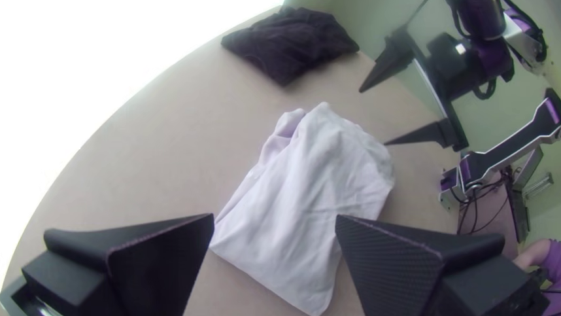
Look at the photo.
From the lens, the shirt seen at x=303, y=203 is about 0.262 m away.
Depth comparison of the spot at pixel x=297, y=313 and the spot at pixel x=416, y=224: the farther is the spot at pixel x=416, y=224.
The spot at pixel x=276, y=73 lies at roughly 0.403 m from the camera.
